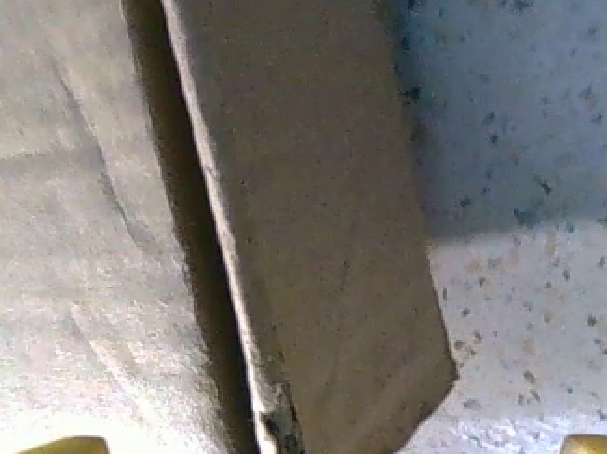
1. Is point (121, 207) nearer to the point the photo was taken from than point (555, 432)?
yes
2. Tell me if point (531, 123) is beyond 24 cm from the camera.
no
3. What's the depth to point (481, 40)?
around 13.2 cm
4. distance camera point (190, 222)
around 10.5 cm
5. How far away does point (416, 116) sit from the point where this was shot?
around 14.3 cm
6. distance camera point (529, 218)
around 13.7 cm
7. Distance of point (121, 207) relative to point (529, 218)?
around 7.4 cm
